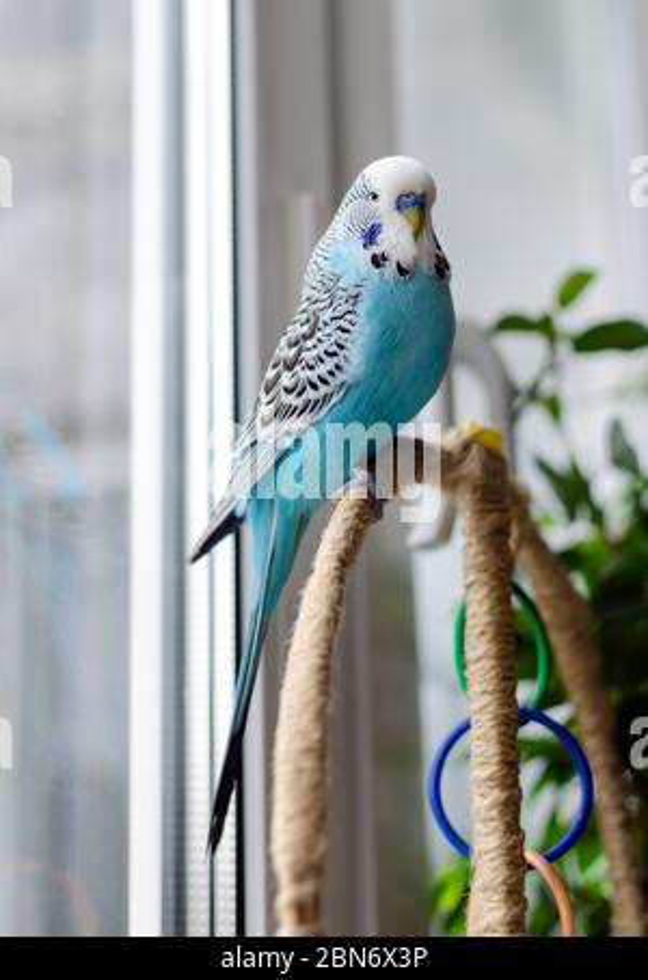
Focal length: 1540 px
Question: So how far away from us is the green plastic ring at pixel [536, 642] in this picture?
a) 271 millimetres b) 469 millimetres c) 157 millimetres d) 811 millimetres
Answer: b)

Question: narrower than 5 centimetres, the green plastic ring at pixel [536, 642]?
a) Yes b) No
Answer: a)

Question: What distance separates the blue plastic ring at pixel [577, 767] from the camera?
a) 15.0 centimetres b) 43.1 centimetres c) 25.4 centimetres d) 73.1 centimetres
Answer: b)

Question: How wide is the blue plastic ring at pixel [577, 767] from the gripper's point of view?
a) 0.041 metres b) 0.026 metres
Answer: a)

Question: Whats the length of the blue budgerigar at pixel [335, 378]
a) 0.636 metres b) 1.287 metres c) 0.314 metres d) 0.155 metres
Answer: d)

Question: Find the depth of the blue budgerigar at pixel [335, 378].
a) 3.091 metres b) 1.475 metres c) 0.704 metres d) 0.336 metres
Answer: d)

